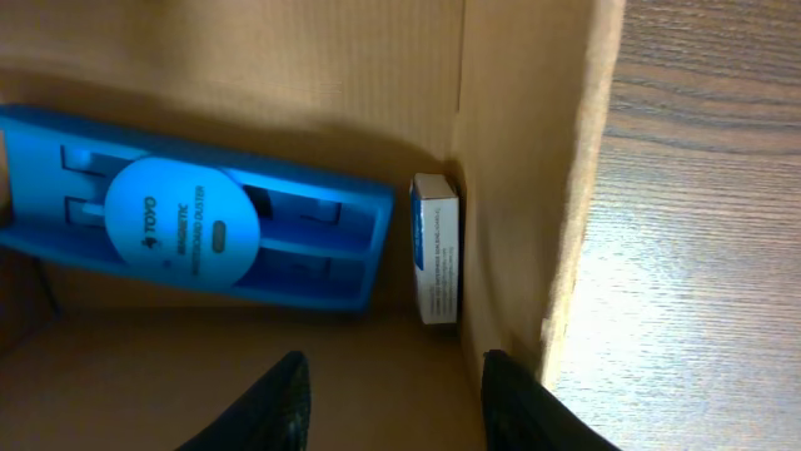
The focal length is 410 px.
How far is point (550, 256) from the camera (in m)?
0.074
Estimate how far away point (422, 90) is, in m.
0.158
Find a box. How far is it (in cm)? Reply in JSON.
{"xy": [434, 199], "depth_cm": 14.3}
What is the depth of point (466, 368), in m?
0.140
